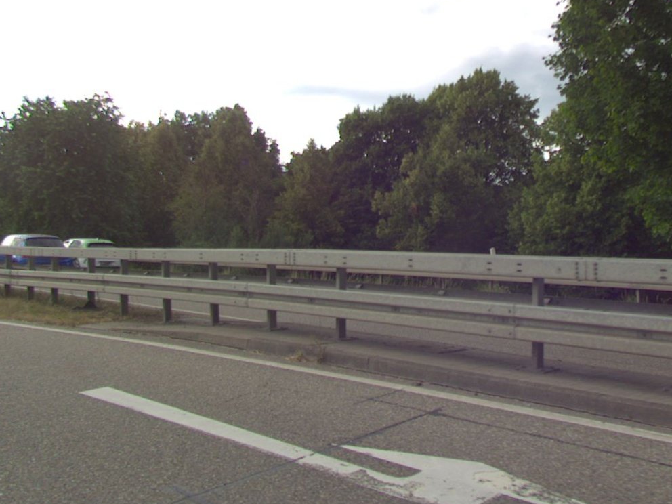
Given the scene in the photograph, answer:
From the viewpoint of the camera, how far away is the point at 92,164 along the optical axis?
4029cm

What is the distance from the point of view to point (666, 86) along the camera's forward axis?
13662 millimetres

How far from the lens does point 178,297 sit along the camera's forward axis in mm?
9994

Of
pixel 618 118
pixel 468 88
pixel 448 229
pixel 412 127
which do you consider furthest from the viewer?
pixel 412 127

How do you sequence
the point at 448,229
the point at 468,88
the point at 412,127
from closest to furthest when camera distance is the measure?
the point at 448,229, the point at 468,88, the point at 412,127

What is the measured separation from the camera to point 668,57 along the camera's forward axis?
14.0 meters

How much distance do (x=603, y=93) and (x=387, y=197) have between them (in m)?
29.3

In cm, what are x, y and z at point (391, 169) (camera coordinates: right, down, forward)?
(377, -539, 4460)

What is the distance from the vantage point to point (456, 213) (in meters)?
35.6

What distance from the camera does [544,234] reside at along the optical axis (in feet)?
92.7

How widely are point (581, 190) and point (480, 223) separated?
10.6 m

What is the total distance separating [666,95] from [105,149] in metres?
33.2

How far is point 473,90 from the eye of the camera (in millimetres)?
41546

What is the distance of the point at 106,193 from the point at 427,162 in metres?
19.6

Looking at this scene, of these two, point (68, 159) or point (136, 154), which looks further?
point (136, 154)

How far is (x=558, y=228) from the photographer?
28207 millimetres

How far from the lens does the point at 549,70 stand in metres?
16.6

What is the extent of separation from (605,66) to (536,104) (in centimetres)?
2522

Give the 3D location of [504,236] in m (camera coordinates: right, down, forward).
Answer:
(9.63, -0.87, 37.95)

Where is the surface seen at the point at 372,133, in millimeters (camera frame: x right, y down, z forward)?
(2477, -7691, 44741)

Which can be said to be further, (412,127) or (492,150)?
(412,127)

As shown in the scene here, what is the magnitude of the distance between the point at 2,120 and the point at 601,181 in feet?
114
